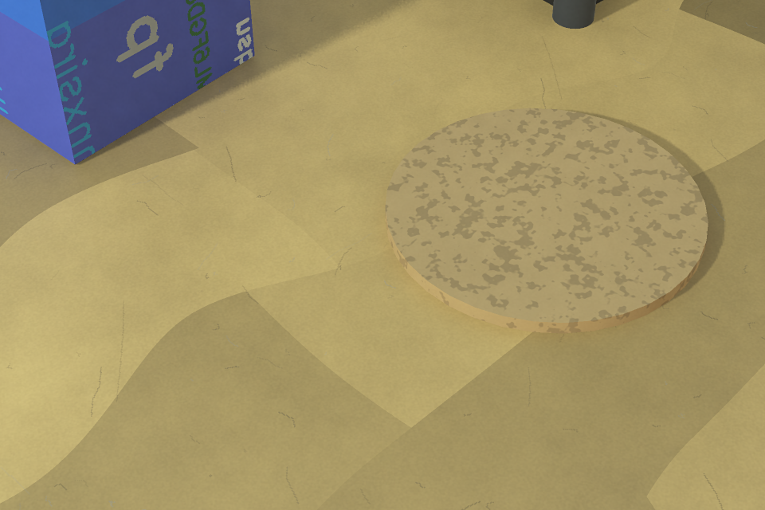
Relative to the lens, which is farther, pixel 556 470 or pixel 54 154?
pixel 54 154

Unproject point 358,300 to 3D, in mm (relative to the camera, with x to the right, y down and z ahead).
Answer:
(-6, 12, 349)

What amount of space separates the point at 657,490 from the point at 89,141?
0.193m

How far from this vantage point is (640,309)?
341mm

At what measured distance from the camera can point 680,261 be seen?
0.353m

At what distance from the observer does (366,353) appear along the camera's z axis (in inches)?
13.20

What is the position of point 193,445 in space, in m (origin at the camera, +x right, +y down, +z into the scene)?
(-0.045, 0.045, 0.314)

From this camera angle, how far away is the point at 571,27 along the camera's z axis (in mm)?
439

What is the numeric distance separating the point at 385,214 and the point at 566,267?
5.4 cm

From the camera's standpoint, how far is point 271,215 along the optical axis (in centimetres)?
37.3

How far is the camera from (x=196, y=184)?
383 millimetres

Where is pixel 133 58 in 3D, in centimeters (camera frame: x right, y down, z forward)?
(-7.3, -5.8, 38.6)

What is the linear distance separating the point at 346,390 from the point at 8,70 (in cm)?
14.6

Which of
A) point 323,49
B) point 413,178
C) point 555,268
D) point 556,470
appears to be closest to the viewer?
point 556,470

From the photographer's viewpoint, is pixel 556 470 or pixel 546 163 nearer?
pixel 556 470

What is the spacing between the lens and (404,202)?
1.217 ft

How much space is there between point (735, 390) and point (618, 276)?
0.044 meters

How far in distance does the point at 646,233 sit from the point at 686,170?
3.1cm

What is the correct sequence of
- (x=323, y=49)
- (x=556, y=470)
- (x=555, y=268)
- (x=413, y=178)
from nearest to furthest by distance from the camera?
(x=556, y=470)
(x=555, y=268)
(x=413, y=178)
(x=323, y=49)

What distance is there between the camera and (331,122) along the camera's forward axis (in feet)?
1.325

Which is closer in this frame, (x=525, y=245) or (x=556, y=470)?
(x=556, y=470)

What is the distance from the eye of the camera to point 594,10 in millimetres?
440

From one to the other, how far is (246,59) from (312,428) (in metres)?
0.153
